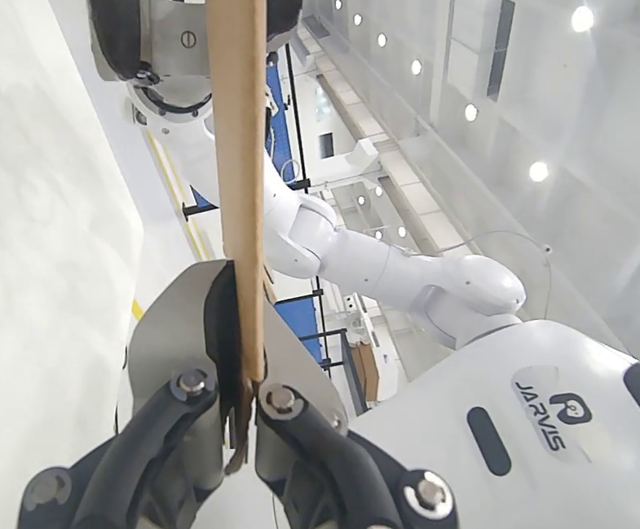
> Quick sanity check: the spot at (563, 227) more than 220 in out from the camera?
No
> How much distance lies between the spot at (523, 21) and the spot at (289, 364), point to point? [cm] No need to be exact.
498 cm
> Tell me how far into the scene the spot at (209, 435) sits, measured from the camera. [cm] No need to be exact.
8 cm
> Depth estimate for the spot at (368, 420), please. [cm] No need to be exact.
51 cm
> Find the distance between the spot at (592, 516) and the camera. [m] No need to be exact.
0.35 m
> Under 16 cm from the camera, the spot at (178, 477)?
Yes
